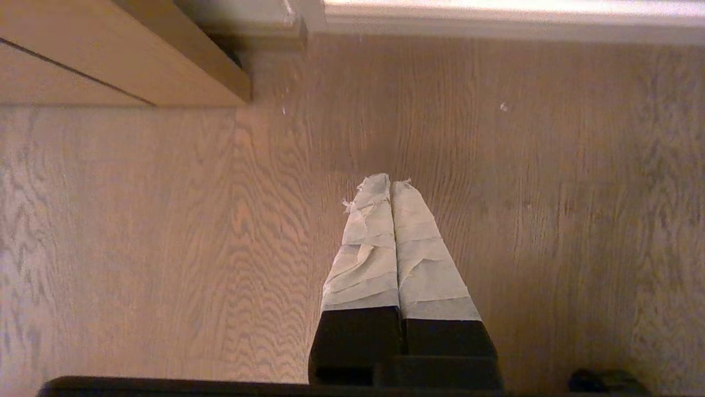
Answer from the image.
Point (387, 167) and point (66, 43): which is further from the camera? point (387, 167)
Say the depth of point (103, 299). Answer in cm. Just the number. 59
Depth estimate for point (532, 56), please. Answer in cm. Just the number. 55
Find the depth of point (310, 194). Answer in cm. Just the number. 57
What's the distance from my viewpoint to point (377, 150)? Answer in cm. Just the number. 56
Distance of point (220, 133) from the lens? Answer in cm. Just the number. 57
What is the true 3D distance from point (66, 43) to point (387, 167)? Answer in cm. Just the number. 40
